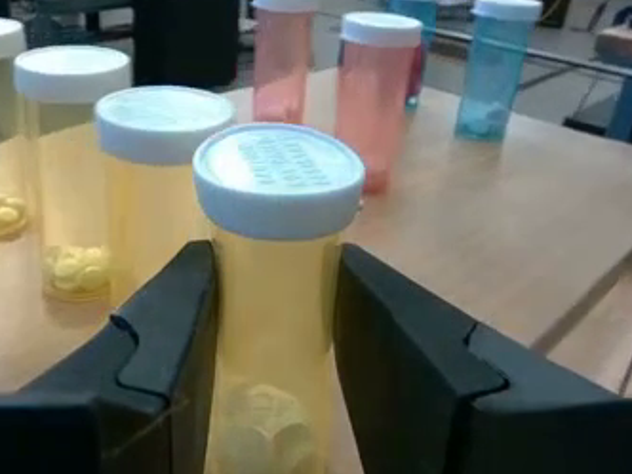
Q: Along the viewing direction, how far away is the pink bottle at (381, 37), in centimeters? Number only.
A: 20.0
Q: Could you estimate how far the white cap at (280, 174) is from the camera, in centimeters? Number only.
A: 8.9
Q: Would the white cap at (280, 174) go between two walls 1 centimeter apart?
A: no
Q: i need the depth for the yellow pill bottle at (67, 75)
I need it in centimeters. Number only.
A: 13.3
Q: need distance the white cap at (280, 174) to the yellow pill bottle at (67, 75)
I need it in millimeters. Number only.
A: 64
